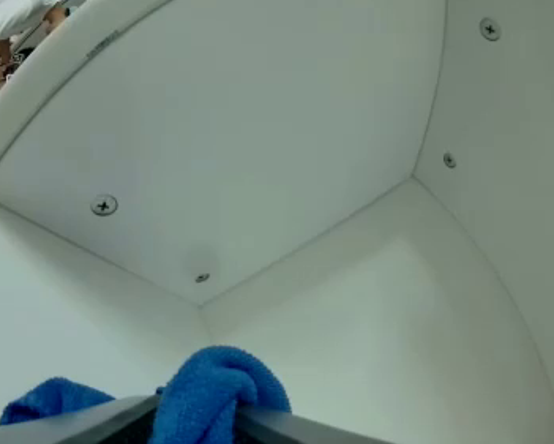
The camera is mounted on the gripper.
**Question:** Camera distance of the spot at (65, 424) (centimeters)? Roughly is fine. Digits only.
**Answer:** 4

**Question:** Could you estimate how far the spot at (179, 124) is from the camera (centimeters)? Roughly is fine. Digits only.
**Answer:** 11

**Question:** what is distance between the spot at (13, 223) and the spot at (62, 92)
[centimeters] Roughly is fine. Digits only.
**Answer:** 7

**Question:** which is nearer, the spot at (378, 258) or the spot at (65, 310)
**Answer:** spot at (65, 310)

**Question:** The spot at (65, 310) to the spot at (65, 424), how far (centimeters)? Roughly is fine. Digits only.
**Answer:** 6

**Question:** For this image, is the spot at (333, 220) less than 10 cm away from the camera?
**Answer:** no

